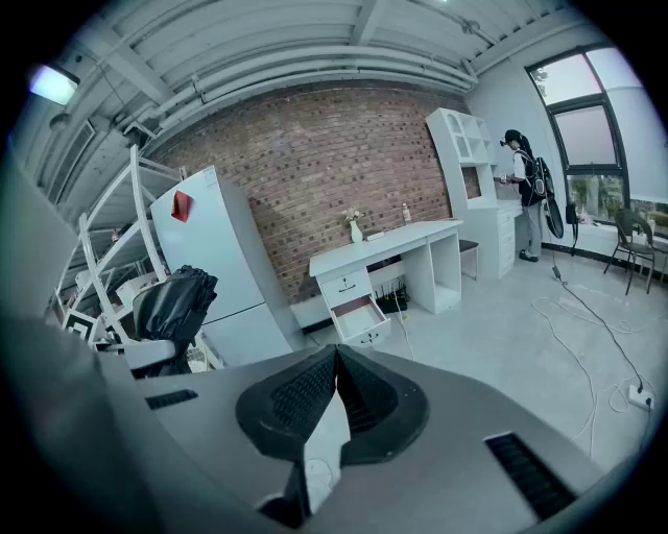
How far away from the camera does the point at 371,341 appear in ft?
3.104

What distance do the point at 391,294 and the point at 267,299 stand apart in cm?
126.2

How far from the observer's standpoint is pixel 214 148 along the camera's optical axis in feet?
3.493

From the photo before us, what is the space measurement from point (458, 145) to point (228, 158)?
2324 mm

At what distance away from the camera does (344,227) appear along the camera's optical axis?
1.487 m

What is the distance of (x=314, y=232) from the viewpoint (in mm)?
1444

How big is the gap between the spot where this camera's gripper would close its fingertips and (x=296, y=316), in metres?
1.588

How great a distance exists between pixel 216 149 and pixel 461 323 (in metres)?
2.644

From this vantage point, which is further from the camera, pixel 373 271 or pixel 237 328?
pixel 373 271

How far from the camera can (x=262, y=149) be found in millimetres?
1173

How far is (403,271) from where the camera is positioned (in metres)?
1.528

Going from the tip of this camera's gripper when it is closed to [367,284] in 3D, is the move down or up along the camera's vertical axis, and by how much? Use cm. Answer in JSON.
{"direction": "down", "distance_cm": 7.8}

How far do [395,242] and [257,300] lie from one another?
0.960m

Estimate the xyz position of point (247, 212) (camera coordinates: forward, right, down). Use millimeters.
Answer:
(1134, -724, -424)

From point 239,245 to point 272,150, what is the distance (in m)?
1.027

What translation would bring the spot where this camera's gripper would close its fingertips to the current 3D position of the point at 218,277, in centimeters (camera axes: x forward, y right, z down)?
(67.1, -67.7, 2.3)

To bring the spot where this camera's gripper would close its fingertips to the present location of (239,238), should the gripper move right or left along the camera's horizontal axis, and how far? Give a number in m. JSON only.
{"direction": "left", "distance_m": 0.561}

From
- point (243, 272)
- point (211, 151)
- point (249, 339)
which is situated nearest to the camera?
point (243, 272)

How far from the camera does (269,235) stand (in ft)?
4.492

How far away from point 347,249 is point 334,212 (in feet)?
1.344

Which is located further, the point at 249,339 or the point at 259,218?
the point at 259,218

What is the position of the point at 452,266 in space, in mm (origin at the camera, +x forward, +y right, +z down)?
(1233, 1029, 15)

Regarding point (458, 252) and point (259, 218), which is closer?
point (458, 252)

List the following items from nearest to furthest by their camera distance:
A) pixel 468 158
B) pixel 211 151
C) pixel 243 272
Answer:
pixel 243 272 < pixel 211 151 < pixel 468 158

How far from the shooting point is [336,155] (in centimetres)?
131.5

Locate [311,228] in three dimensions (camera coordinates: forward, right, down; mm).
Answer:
(1433, -244, -335)

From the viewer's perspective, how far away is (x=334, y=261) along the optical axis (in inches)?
42.21
